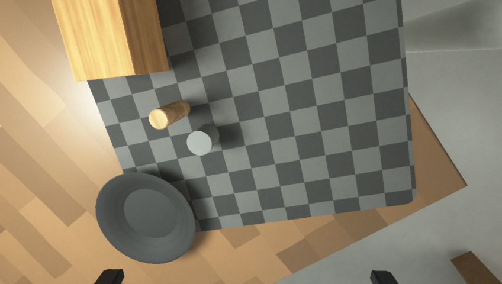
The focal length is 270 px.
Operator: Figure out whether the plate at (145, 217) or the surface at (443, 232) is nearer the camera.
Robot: the plate at (145, 217)
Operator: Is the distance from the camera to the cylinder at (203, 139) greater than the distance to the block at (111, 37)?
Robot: yes
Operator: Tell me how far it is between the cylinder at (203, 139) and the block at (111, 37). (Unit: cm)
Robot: 12.8 centimetres
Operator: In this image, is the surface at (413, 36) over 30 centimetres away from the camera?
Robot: yes
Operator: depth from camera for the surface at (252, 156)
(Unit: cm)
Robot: 33.2 centimetres
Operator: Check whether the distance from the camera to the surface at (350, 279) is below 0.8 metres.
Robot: no
